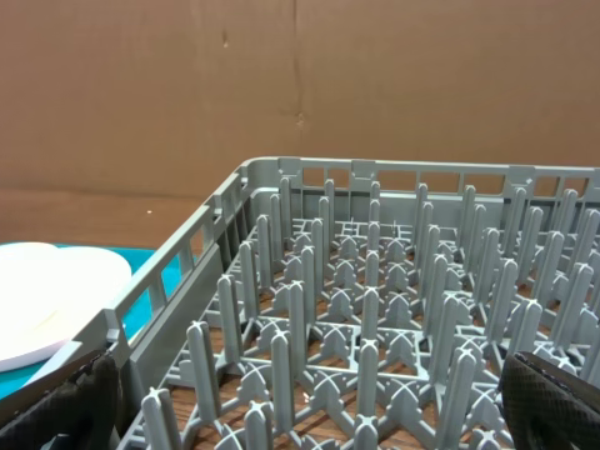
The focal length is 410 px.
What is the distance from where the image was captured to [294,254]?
18.44 inches

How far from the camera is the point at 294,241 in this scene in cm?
49.8

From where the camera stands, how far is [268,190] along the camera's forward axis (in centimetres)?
50.4

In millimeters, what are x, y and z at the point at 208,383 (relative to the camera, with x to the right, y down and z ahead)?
(-58, 101, 259)

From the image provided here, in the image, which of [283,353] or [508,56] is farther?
[508,56]

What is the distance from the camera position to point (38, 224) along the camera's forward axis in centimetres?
61.0

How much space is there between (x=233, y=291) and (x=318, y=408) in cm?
10.1

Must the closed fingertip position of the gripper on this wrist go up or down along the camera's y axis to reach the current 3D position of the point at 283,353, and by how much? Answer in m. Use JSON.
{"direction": "down", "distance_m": 0.042}

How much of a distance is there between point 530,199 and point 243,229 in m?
0.329

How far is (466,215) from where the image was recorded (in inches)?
17.72

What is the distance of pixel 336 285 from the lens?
0.415 metres

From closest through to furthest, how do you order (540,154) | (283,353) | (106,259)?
(283,353)
(106,259)
(540,154)

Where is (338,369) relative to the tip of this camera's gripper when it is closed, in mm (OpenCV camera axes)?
(27, 75, 213)

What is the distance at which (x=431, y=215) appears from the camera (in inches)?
17.42

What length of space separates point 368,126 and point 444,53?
134 mm

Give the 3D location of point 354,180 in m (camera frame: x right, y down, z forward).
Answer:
(0.068, -0.055, 0.506)

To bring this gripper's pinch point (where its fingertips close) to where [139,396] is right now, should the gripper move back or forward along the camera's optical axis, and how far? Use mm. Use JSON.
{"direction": "forward", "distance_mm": 177}

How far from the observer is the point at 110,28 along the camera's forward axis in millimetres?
587

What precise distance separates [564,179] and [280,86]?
1.231 ft

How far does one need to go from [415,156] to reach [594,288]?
0.278m

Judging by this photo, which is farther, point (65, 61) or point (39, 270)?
point (65, 61)

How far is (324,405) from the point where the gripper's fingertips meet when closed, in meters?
0.214

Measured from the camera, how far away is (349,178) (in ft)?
1.689

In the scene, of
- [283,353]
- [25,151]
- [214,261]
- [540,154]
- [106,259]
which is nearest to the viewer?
[283,353]

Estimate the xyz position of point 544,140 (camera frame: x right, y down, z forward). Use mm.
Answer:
(327, -113, 530)

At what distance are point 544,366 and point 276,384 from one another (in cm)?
19.6

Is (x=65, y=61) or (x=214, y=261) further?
(x=65, y=61)
